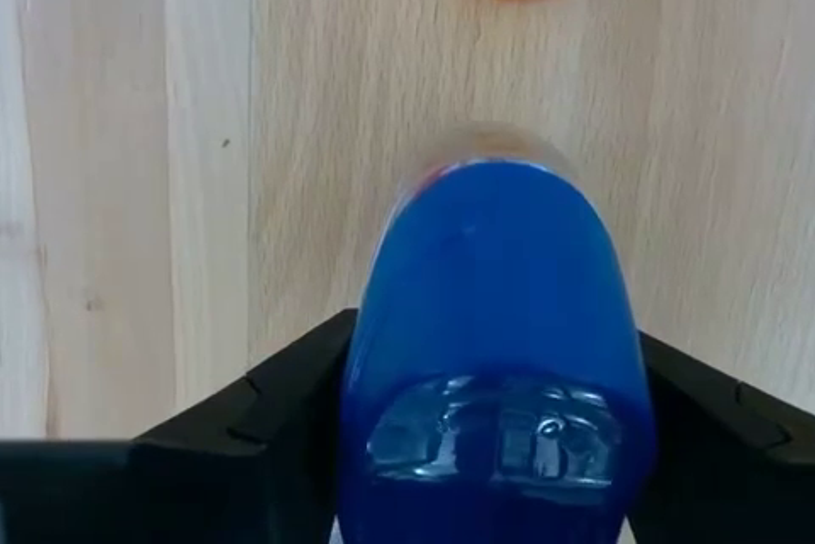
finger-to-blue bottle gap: 43 mm
